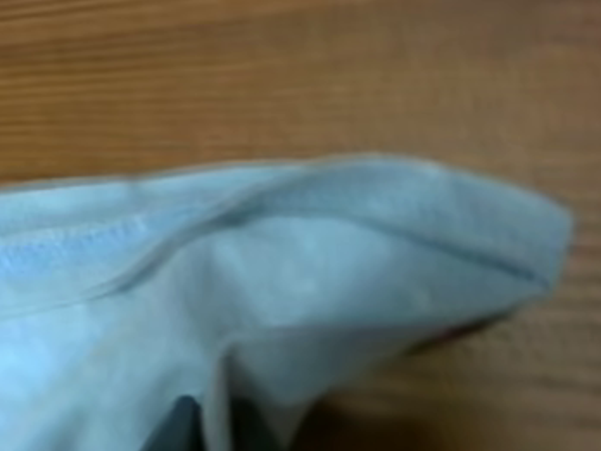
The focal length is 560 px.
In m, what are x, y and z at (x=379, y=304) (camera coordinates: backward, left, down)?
(-0.120, -0.016, 0.016)

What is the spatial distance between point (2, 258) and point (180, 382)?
0.058 meters

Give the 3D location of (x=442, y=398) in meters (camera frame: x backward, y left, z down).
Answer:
(-0.116, -0.028, 0.034)

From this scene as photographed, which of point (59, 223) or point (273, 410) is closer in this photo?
point (273, 410)

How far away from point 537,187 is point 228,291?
69mm

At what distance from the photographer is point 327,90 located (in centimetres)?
13.8

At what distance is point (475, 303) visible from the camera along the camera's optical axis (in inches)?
4.68

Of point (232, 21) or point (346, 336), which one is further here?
point (232, 21)

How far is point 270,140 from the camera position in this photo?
137mm

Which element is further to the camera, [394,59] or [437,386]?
[394,59]

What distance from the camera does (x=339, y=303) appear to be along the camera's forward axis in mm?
121

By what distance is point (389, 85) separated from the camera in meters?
0.136

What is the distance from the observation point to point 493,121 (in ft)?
0.428

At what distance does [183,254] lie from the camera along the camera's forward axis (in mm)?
129

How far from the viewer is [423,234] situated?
122 mm

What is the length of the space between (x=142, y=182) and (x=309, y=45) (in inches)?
2.13

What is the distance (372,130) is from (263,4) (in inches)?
1.84

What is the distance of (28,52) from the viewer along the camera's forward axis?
6.12 inches

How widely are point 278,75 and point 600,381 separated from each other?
0.094 meters

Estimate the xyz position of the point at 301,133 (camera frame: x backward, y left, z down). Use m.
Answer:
(-0.136, 0.000, -0.022)

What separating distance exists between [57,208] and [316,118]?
7.0cm
